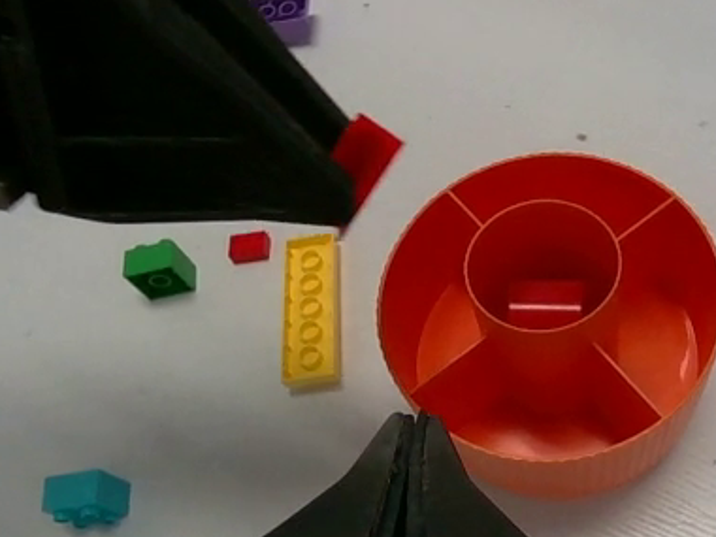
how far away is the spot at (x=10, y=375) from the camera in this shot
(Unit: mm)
491
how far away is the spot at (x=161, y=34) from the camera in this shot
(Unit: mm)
191
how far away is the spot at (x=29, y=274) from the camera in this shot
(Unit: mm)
531
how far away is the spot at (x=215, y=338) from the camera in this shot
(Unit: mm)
461
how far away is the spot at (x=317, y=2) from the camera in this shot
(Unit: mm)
593
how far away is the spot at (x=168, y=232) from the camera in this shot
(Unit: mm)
516
